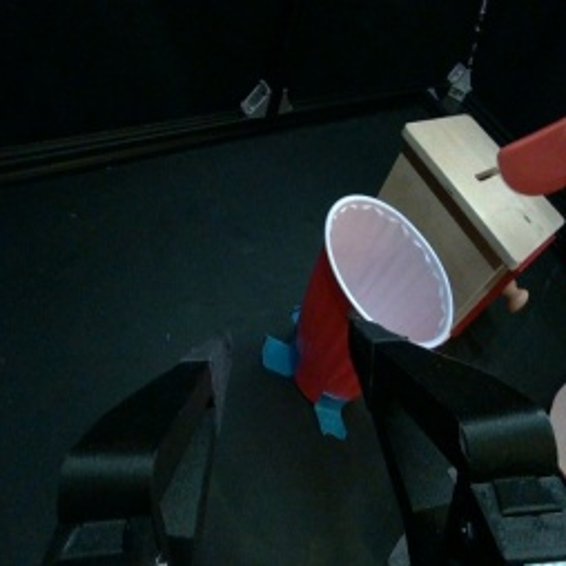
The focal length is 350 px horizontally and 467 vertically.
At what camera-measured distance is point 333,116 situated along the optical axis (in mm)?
534

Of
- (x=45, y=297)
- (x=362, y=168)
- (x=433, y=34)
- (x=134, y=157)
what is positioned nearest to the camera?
(x=45, y=297)

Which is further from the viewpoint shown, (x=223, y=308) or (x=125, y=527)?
(x=223, y=308)

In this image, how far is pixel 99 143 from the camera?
0.326 meters

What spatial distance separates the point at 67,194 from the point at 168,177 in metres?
0.092

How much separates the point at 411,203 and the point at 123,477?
36.1cm

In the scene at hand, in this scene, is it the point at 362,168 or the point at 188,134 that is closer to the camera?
the point at 188,134

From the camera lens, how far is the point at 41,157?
0.974 feet

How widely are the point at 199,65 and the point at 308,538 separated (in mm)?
344

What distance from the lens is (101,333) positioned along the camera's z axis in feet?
0.845

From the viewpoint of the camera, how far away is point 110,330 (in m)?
0.261

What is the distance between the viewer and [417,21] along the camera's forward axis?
0.575 meters

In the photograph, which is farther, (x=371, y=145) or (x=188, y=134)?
(x=371, y=145)

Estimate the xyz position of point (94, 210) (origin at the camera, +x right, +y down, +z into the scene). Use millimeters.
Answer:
(-166, -48, 308)

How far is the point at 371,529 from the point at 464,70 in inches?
32.91

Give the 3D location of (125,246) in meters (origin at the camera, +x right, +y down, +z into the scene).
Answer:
(-0.136, -0.024, 0.301)

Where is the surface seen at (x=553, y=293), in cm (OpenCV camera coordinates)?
(40.5, 1.1, 51.5)

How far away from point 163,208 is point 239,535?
0.744 ft

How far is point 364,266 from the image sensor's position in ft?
0.937

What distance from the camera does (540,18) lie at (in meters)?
0.716

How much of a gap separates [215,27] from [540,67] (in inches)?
29.17

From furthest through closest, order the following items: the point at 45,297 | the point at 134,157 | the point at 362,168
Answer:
the point at 362,168 → the point at 134,157 → the point at 45,297

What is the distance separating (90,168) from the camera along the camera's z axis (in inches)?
12.82
